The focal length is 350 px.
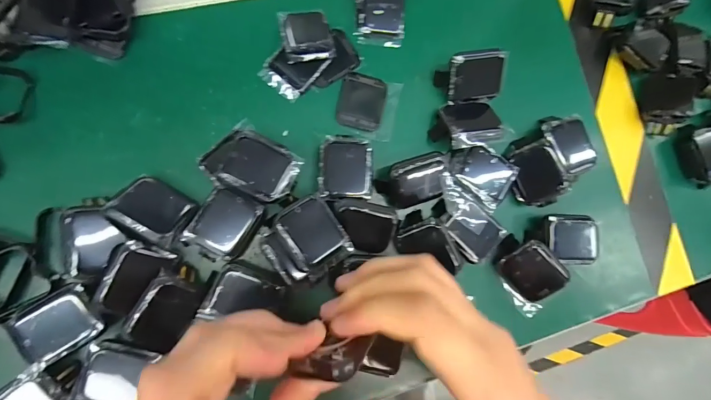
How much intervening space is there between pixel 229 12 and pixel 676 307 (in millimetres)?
895

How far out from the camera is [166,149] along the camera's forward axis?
0.765 ft

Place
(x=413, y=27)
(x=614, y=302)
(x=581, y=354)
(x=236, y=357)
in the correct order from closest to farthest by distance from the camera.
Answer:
(x=236, y=357) < (x=413, y=27) < (x=614, y=302) < (x=581, y=354)

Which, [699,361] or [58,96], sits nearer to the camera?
[58,96]

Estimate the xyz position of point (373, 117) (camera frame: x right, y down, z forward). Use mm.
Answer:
(14, -61, 263)

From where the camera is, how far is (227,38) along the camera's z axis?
24.9cm

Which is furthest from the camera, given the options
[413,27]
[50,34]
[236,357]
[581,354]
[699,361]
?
[699,361]

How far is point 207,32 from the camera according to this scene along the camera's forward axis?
24.8cm

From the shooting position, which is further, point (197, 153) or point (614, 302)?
point (614, 302)

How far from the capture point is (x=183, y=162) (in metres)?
0.237

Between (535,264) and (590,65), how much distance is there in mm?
180

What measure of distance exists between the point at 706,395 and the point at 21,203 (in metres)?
1.899

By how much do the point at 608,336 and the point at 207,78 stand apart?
132.7 cm

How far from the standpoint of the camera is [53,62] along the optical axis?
0.223 meters

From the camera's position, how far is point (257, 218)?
229mm

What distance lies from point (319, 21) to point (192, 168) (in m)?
0.140

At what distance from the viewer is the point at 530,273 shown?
256 mm

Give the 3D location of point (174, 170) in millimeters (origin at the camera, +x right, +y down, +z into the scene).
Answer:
(-122, -20, 236)

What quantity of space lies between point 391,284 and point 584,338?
3.981 feet

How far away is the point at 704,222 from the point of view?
1.458ft

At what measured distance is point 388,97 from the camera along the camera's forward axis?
10.46 inches

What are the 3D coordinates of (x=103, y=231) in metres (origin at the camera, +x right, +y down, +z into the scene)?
(-0.158, 0.020, 0.219)

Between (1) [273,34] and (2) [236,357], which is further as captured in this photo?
(1) [273,34]
